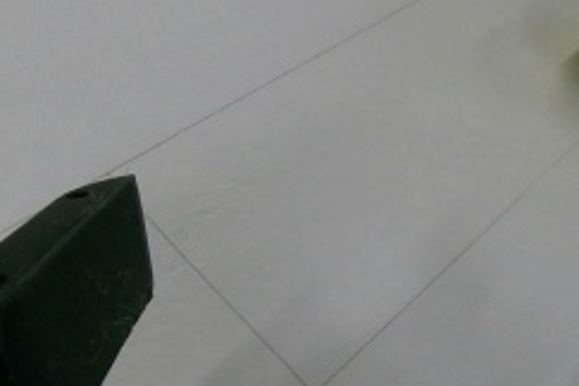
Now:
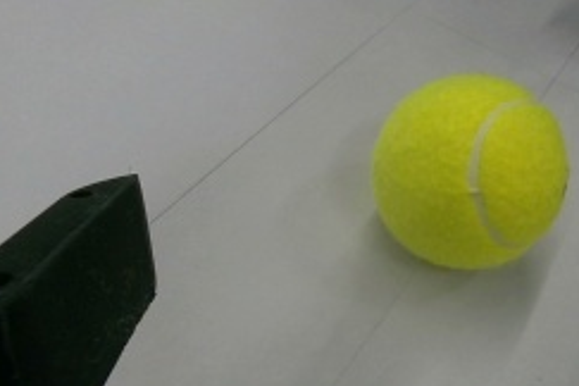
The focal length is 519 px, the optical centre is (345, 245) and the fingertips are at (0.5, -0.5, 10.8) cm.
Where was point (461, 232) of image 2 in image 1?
out of view
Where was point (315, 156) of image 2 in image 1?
[511, 4]
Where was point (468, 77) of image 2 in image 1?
out of view
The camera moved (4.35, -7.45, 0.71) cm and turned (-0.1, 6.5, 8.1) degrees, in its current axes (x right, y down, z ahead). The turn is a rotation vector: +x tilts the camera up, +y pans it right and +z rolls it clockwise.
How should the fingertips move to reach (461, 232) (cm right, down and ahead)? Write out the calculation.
Same point in image 1: out of view, so can't triangulate
Depth ≈ 16.0 cm
Right of the camera = (x - centre x) × depth / focal length = (461 - 345) × 16.0 / 519 = 3.6 cm
Down from the camera = (y - centre y) × depth / focal length = (232 - 245) × 16.0 / 519 = -0.4 cm
Offset = (right, down, depth) - fingertips = (3.6, -0.4, 16.0) - (0.5, -0.5, 10.8) = (3.1, 0.1, 5.2) cm
If I closed now, would that point be between the fingertips? no
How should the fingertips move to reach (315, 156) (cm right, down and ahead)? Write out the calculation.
Same point in image 1: (511, 4)
Lens distortion: small
With the camera's turn undone = (511, 4) rotated by (0.1, -6.5, -8.1) degrees = (414, -7)
Shift in y = -7 - 156 = -163 px
Pixels from centre = -7 - 245 = -252 px
Depth = (focal length × move down - pixels from centre × move ahead) / shift = (519 × (-7.45) - (-252) × 0.71) / (-163) = (-3866.55 - (-178.92)) / (-163) = -3687.63 / (-163) = 22.6 cm
Right of the camera = (x - centre x) × depth / focal length = (315 - 345) × 22.6 / 519 = -1.3 cm
Down from the camera = (y - centre y) × depth / focal length = (156 - 245) × 22.6 / 519 = -3.9 cm
Offset = (right, down, depth) - fingertips = (-1.3, -3.9, 22.6) - (0.5, -0.5, 10.8) = (-1.8, -3.4, 11.8) cm
If I closed now, would that point be between the fingertips? no
